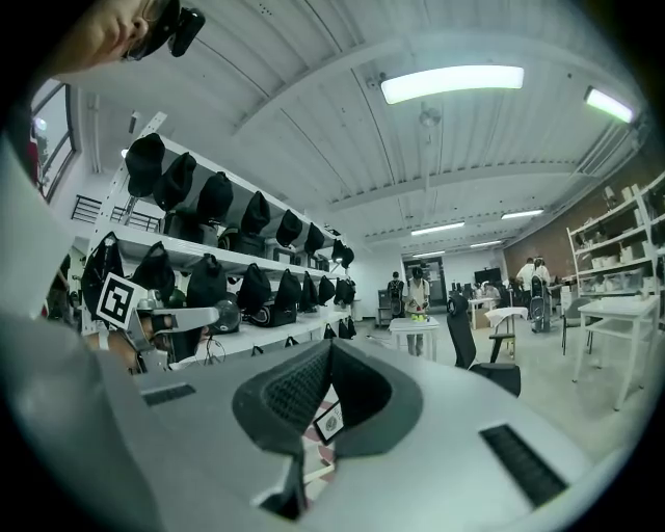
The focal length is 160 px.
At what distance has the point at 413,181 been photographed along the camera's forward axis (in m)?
2.139

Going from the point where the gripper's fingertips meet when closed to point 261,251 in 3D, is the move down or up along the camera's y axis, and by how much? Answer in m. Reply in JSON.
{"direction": "up", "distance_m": 0.134}

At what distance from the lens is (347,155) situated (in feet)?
5.724

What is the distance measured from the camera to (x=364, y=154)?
67.92 inches

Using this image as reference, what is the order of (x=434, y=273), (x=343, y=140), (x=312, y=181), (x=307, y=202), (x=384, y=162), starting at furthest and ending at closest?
(x=434, y=273) → (x=307, y=202) → (x=312, y=181) → (x=384, y=162) → (x=343, y=140)

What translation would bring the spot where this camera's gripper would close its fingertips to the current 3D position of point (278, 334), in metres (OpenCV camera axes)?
(-0.304, 0.361, 0.743)

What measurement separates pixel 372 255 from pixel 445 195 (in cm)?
288.7

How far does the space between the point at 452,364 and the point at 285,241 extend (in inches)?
112.82

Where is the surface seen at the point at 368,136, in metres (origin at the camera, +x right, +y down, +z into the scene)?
(0.411, -1.433, 1.457)

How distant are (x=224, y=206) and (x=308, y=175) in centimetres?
178.8

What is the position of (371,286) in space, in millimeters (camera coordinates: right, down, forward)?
(1287, 738, 4976)

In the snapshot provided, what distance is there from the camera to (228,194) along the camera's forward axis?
576 millimetres

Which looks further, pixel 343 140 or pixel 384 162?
pixel 384 162

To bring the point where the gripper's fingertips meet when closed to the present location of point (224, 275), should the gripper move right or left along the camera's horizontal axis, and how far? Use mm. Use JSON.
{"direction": "left", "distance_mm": 416}

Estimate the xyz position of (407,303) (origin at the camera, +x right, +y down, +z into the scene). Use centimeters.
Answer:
(128.6, 68.4, 245.7)

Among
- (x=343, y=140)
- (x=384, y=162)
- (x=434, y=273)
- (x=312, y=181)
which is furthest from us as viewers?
(x=434, y=273)

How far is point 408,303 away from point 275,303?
7.508 feet

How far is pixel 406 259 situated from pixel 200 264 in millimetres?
5446

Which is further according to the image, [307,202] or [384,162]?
[307,202]

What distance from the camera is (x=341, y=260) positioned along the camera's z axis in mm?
1787

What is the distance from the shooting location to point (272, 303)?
101.2 cm

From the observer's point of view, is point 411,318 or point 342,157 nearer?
point 342,157

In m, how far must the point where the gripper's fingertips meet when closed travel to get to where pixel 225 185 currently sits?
0.748

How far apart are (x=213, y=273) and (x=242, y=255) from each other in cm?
20.9

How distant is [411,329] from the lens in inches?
68.25

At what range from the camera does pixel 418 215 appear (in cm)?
331.2

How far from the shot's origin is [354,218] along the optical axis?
11.375ft
